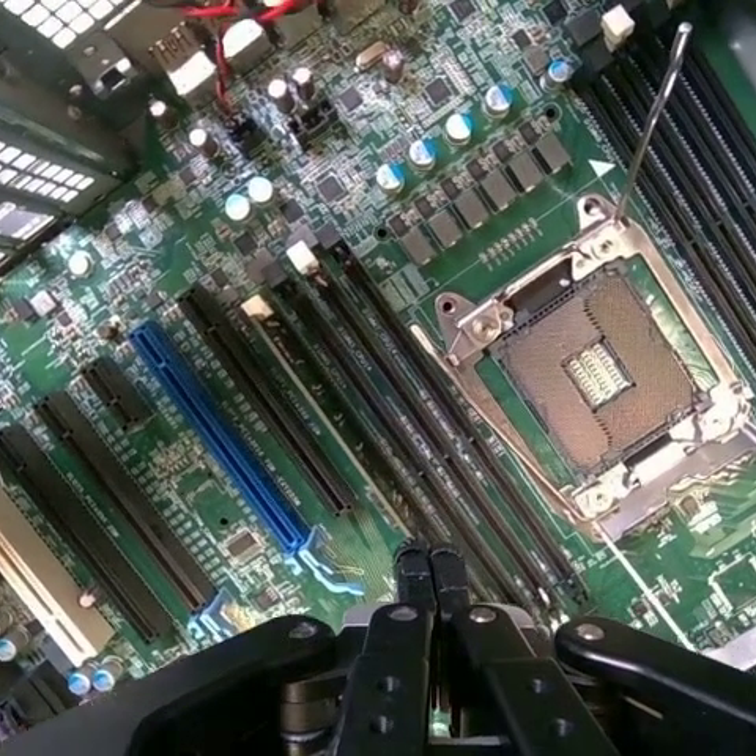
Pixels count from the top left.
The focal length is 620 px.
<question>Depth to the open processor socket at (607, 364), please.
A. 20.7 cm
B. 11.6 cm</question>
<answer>A</answer>
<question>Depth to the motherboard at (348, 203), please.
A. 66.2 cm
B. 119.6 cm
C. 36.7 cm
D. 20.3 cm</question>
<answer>D</answer>
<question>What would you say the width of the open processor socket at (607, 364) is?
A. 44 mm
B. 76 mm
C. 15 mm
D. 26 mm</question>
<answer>B</answer>
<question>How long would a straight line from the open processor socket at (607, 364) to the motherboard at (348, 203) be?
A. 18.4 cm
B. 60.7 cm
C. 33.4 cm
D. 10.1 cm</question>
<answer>D</answer>
